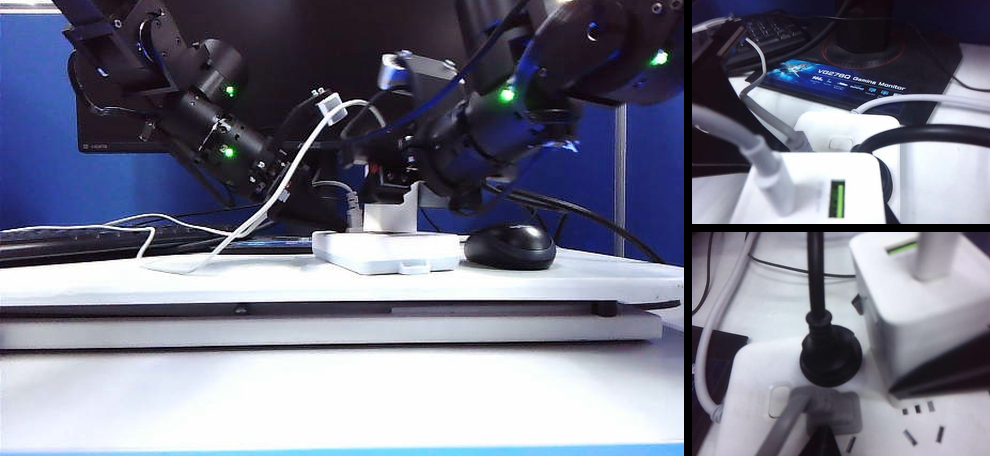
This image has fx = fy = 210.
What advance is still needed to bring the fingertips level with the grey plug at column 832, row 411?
0.7 cm

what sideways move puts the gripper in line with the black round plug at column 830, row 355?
0.2 cm right

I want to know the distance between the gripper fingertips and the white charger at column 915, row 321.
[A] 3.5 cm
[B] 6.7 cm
B

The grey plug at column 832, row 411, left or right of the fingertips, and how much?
0.3 cm right

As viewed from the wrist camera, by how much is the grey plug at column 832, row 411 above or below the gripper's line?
0.3 cm up

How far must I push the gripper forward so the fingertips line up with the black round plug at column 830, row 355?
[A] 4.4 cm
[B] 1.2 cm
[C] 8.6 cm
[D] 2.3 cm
D

